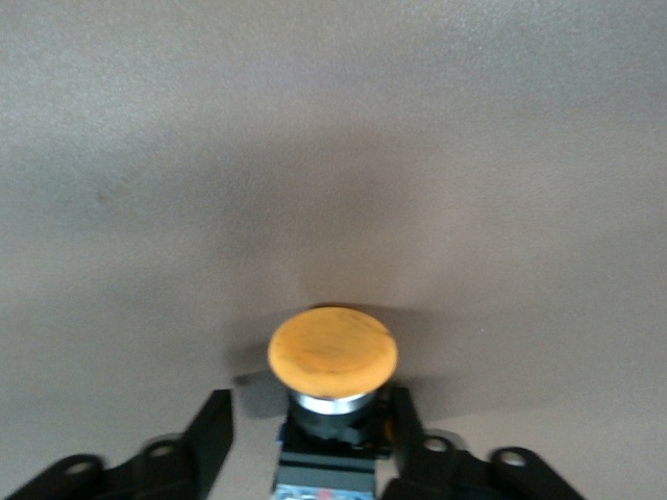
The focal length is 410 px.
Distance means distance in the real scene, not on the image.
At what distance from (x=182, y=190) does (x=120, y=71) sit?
37 millimetres

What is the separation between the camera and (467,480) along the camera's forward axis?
0.342 feet

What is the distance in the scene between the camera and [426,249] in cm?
12.8

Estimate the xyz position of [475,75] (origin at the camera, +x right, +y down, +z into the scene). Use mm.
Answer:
(38, -48, 109)

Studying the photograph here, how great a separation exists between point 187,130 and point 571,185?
0.114 meters

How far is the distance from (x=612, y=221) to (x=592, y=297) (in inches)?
1.03

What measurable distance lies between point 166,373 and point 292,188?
8.9 centimetres

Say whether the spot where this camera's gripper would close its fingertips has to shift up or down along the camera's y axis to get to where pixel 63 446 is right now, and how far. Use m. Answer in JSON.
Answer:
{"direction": "down", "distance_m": 0.020}

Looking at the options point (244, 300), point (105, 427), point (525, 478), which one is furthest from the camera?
point (105, 427)

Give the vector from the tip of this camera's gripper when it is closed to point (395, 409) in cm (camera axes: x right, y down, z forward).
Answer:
(3.1, -0.9, -2.6)

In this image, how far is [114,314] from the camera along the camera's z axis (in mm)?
145

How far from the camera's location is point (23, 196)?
129mm

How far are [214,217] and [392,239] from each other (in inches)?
2.24

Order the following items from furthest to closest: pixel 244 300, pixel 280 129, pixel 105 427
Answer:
1. pixel 105 427
2. pixel 244 300
3. pixel 280 129

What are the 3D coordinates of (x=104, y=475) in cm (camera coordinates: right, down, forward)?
(-6.2, 5.9, 10.6)

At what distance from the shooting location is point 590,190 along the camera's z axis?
118mm

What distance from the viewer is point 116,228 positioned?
13.2 centimetres

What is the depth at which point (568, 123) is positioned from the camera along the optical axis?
0.366ft

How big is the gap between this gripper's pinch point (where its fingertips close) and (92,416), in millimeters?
90

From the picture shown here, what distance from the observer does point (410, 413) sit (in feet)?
0.440

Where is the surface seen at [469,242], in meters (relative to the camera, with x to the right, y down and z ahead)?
(0.042, -0.004, 0.127)

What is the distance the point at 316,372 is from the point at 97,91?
0.102 meters

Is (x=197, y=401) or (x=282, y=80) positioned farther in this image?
(x=197, y=401)

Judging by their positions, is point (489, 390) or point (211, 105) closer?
point (211, 105)

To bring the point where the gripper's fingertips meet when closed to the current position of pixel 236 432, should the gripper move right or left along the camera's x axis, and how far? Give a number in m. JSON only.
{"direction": "left", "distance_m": 0.031}

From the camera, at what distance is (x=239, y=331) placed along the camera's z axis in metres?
0.145

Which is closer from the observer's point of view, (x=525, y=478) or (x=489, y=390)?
(x=525, y=478)
